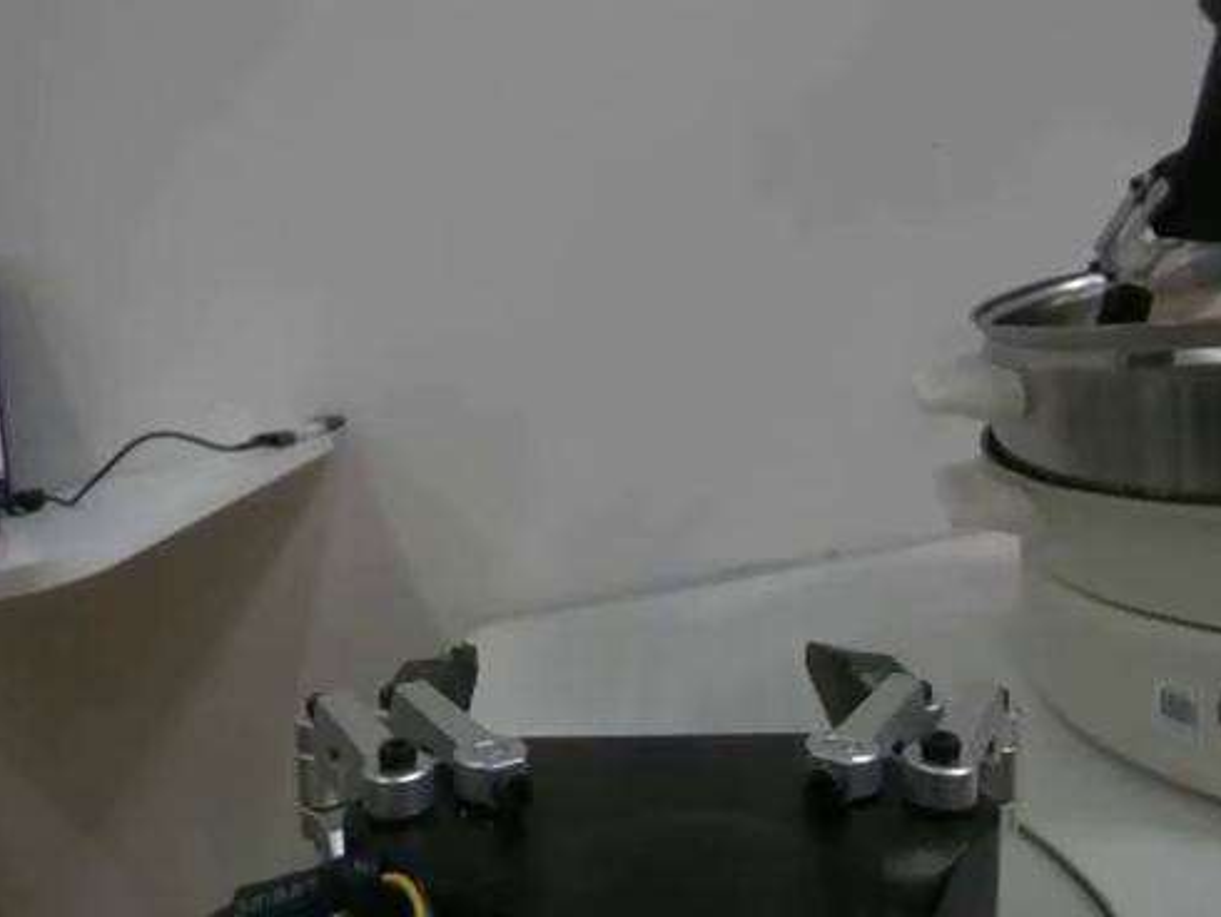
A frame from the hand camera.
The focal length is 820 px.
The camera is separated from the handle at (973, 389) by 40.2 centimetres.
Tip to tip, the handle at (973, 389) measures about 5.4 centimetres.
